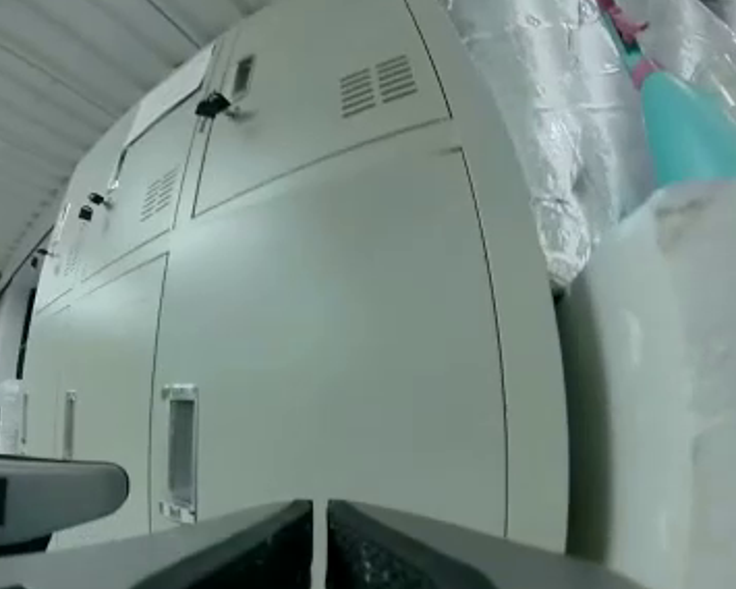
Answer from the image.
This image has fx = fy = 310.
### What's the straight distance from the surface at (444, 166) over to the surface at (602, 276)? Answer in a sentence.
The 3D distance between the surface at (444, 166) and the surface at (602, 276) comes to 0.114 m.

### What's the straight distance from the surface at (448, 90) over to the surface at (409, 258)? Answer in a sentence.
The 3D distance between the surface at (448, 90) and the surface at (409, 258) comes to 0.141 m.

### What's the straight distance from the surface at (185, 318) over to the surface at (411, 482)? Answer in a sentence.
The 3D distance between the surface at (185, 318) and the surface at (411, 482) comes to 0.217 m.

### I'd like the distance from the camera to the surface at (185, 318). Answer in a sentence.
The surface at (185, 318) has a depth from the camera of 0.238 m.

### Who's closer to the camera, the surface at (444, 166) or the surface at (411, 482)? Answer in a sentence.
Between the surface at (444, 166) and the surface at (411, 482), the one closer to the camera is the surface at (411, 482).

